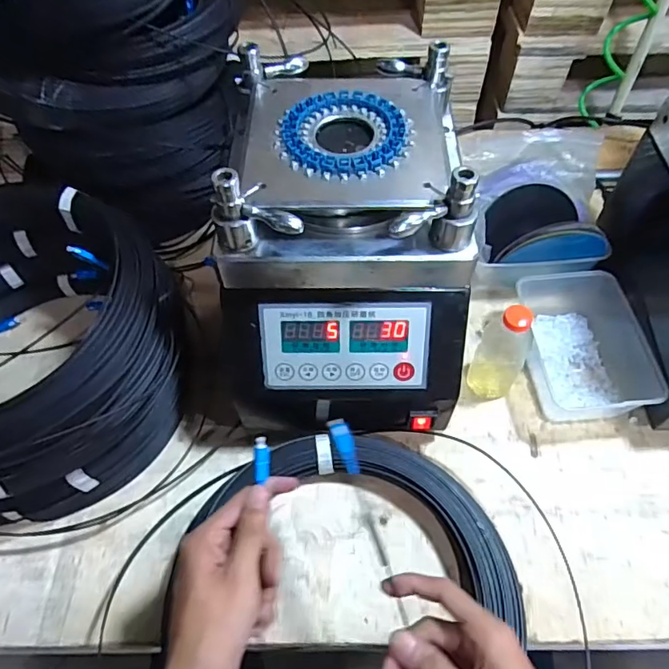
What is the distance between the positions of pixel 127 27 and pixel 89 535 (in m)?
0.535

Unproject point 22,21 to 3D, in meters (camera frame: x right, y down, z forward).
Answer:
(-0.314, -0.315, 0.510)

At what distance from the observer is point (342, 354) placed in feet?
1.528

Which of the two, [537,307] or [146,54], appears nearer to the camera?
[146,54]

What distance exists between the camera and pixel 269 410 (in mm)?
565

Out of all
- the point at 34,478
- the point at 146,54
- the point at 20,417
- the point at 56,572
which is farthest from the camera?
the point at 146,54

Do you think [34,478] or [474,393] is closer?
[34,478]

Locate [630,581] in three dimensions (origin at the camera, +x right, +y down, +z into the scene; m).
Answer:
(0.287, 0.239, 0.491)

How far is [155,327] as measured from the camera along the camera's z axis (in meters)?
0.482

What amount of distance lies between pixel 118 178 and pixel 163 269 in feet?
0.710

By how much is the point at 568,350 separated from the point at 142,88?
590 mm

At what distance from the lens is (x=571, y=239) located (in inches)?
23.37

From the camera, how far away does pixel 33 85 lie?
0.559m

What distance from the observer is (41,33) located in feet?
1.708

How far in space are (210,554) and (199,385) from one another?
25.7 cm

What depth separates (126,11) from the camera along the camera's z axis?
0.529m

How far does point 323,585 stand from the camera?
0.494 meters

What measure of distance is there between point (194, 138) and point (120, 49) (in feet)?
0.425

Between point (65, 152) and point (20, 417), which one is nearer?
point (20, 417)

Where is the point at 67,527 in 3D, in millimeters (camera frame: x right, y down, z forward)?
(-278, 201, 527)

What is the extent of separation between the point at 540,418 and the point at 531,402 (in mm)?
20

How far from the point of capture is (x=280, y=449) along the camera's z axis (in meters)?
0.537

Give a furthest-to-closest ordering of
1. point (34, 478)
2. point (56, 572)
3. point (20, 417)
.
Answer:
point (56, 572)
point (34, 478)
point (20, 417)
